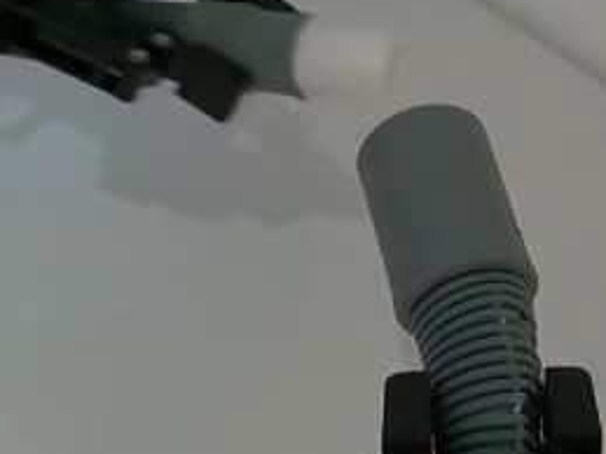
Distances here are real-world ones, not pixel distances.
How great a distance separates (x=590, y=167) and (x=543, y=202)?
0.124 feet

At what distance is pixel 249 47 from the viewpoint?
273 mm

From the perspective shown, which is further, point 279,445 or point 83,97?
point 83,97

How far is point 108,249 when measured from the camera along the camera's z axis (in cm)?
36.1

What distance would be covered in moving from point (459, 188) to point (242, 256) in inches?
7.55

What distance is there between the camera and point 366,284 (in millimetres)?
348

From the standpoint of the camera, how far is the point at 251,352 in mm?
327

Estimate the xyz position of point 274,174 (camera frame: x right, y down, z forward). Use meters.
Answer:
(-0.011, -0.021, 0.391)

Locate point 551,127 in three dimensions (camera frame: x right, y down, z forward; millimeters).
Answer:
(128, -52, 467)

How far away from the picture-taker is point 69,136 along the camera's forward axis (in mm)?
411

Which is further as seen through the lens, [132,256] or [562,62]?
[562,62]

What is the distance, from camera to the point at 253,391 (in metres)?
0.316

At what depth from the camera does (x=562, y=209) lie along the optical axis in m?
0.424

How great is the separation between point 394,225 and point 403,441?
0.144ft

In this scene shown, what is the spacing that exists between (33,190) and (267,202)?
9.1cm

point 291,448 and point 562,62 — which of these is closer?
point 291,448

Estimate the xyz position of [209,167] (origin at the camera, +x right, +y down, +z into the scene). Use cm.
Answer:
(-3.7, -2.4, 39.5)

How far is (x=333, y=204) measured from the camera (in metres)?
0.378

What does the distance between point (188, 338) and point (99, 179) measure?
9.2 centimetres

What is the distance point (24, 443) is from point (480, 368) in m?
0.191

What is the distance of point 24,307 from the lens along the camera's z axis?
34.1 cm
